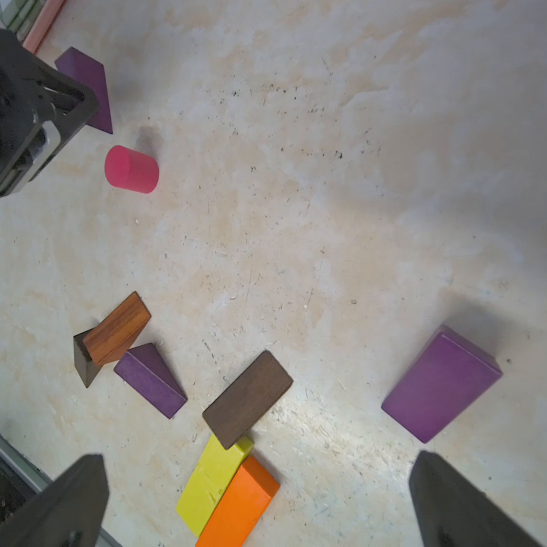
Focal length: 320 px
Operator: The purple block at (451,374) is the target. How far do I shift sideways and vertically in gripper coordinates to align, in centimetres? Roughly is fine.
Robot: It's 9 centimetres right and 2 centimetres down.
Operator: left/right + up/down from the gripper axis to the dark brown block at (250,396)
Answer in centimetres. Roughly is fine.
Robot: 1 centimetre left / 8 centimetres down.
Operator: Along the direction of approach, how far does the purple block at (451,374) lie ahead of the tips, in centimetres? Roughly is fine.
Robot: 6 centimetres.
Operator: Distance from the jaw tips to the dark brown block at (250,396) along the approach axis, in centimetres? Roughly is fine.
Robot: 10 centimetres.
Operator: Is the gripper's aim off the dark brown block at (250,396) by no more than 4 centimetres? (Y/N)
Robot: N.
